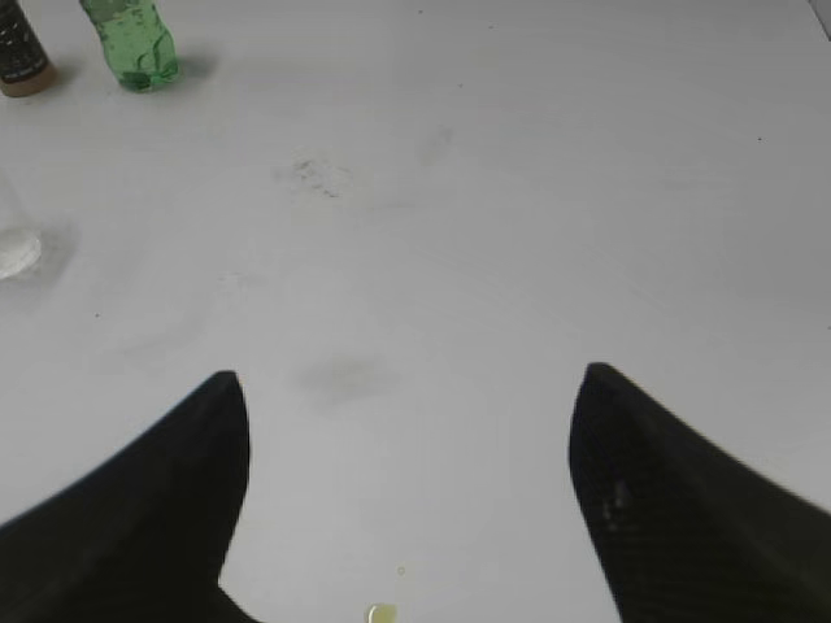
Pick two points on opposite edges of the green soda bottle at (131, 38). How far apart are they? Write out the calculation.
Physical span ≈ 5.3 cm
Edges: (104, 50), (163, 24)
Span in the image = √((163 - 104)² + (50 - 24)²) = 64 px
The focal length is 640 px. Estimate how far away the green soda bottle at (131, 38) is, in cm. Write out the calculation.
Depth = focal length × physical span / span in the image = 640 × 5.3 / 64 = 53.0 cm
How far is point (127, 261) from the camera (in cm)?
44.5
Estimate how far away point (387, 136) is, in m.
0.513
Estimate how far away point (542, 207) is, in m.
0.453
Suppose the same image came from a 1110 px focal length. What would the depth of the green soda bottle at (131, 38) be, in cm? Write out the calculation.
Depth = focal length × physical span / span in the image = 1110 × 5.3 / 64 = 91.9 cm
